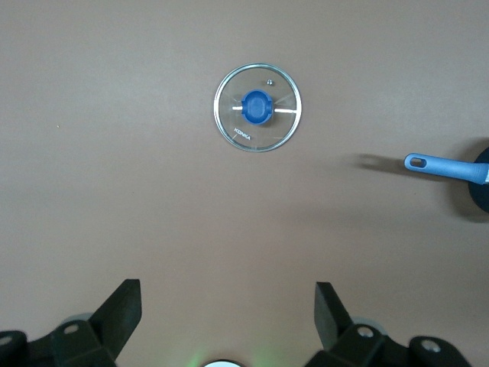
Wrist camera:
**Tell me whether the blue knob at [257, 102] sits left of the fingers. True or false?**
False

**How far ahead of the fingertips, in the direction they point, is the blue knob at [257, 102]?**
38.9cm

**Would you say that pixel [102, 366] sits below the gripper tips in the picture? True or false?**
True

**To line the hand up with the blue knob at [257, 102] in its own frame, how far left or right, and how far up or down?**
2.8cm to the right; 18.1cm up

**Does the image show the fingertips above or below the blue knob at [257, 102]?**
Below

